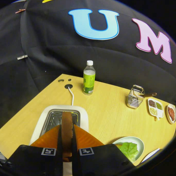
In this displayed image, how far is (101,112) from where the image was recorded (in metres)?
0.402

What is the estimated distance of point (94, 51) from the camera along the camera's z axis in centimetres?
52.0

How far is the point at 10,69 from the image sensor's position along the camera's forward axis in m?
0.473

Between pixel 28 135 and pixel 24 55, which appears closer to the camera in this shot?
pixel 28 135

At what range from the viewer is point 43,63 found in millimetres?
671

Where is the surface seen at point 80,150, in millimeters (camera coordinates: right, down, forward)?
(-3, 69, 60)

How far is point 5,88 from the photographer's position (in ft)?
1.471

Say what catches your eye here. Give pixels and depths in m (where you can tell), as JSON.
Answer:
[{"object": "wooden table", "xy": [107, 112], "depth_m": 0.401}, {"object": "white toaster", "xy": [84, 117], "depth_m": 0.186}, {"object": "green-labelled bottle", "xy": [89, 77], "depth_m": 0.431}, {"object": "small dish", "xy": [171, 113]}, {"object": "pale green plate", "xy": [136, 141]}, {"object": "wire utensil holder", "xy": [135, 96]}]

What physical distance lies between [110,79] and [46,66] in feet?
1.877

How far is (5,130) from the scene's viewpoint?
0.204m

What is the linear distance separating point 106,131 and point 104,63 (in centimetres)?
47.1

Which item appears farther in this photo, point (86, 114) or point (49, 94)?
point (49, 94)

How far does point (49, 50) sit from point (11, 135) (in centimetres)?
73.3

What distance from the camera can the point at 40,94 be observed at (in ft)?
1.526

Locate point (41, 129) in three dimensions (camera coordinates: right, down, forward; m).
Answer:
(-0.098, 0.107, 0.144)

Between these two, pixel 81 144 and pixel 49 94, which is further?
pixel 49 94

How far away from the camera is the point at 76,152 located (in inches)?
2.44

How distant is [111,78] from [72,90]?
30.4 cm
